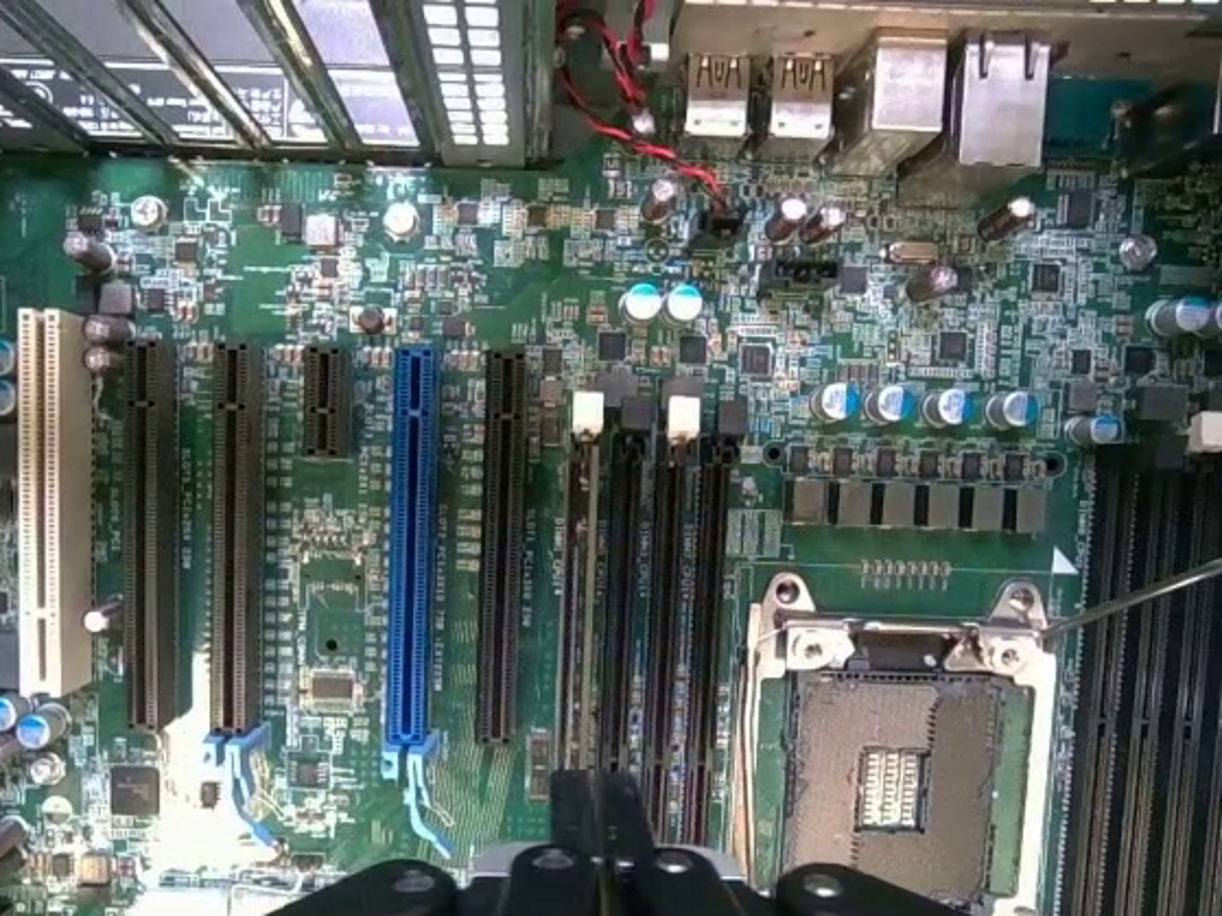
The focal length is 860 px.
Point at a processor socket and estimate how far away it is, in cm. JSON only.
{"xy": [901, 757], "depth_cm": 20.3}
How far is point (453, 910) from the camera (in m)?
0.10
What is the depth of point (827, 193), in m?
0.20
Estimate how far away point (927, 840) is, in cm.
20.5
